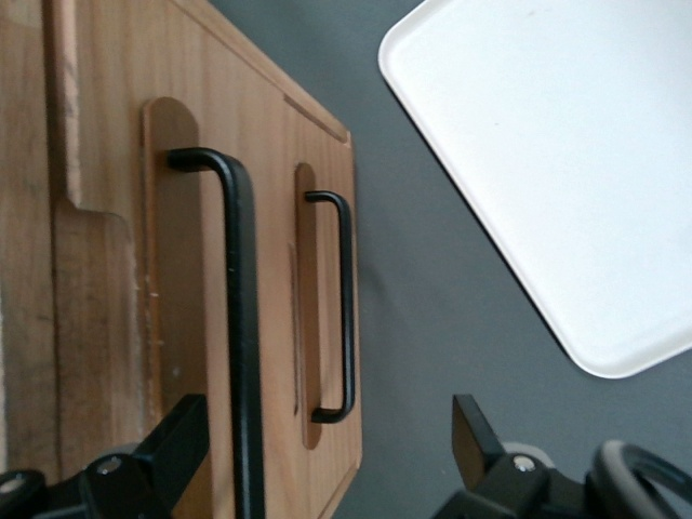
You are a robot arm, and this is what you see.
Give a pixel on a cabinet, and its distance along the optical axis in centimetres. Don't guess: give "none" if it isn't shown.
(98, 271), 14.0 cm
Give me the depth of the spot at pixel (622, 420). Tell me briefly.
Estimated at 36.5 cm.
